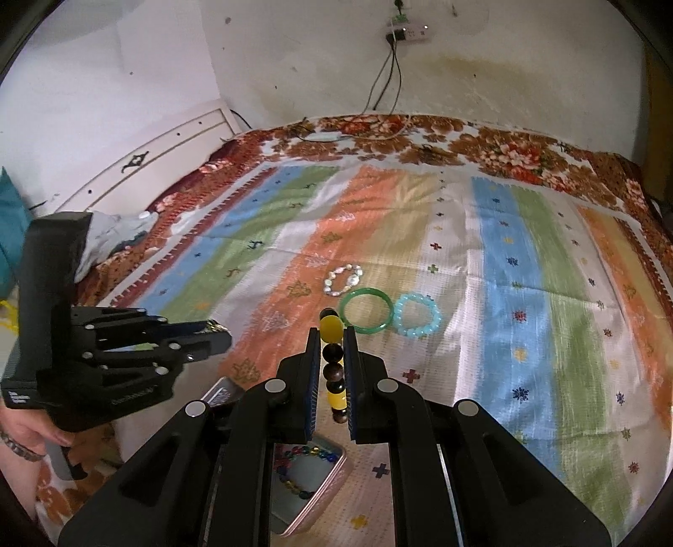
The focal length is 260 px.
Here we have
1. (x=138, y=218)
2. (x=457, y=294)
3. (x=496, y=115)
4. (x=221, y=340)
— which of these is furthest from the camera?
(x=496, y=115)

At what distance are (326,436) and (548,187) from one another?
83.2cm

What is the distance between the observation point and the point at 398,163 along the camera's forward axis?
2.332 feet

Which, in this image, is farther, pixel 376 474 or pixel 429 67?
pixel 429 67

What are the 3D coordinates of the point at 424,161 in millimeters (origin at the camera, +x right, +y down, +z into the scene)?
(267, -345, 695)

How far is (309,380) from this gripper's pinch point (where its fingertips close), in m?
0.05

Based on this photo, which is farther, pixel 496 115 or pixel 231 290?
pixel 496 115

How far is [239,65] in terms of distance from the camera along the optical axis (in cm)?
91.2

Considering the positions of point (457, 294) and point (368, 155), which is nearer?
point (457, 294)

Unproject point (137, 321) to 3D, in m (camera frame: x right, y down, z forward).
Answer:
(-0.147, 0.034, 0.149)

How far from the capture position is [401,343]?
30.5 centimetres

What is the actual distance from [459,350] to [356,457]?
6.77 inches

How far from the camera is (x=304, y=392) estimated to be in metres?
0.08

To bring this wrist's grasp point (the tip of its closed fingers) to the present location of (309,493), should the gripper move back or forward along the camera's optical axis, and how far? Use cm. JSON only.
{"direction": "forward", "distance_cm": 5.2}

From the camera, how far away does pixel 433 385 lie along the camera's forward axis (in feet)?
0.83

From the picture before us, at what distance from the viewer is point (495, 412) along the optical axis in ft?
0.69

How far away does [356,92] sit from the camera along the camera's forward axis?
0.89 metres

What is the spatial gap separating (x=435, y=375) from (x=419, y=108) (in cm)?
100.7

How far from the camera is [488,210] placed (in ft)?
1.58

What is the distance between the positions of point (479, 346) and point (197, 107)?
143.5 centimetres

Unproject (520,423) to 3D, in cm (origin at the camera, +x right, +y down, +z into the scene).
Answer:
(20.2, 16.0, 19.3)

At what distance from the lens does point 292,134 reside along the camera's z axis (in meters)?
1.00

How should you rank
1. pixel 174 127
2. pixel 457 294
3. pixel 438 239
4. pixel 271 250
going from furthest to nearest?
pixel 174 127, pixel 271 250, pixel 438 239, pixel 457 294

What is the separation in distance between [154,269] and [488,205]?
785 mm

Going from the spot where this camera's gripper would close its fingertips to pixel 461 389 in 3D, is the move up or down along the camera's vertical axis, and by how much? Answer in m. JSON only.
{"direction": "down", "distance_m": 0.089}

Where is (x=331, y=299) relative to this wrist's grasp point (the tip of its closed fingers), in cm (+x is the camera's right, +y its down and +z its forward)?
(-0.7, -0.3, 24.4)

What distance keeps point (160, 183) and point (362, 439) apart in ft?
3.82
